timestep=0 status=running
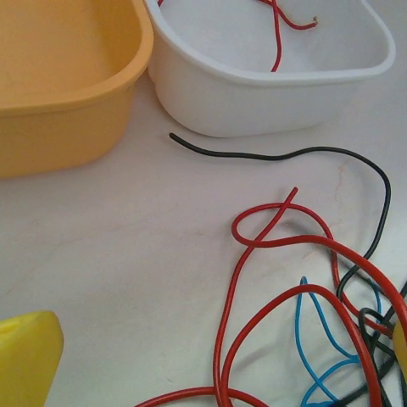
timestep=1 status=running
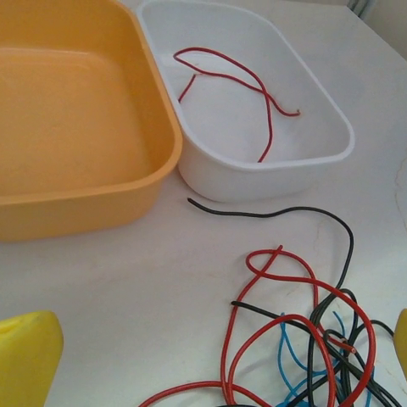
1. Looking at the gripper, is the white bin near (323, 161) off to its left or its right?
right
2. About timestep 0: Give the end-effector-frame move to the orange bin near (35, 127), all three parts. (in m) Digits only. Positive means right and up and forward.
(-0.077, +0.042, +0.063)
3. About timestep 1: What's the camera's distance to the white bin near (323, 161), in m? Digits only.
0.266
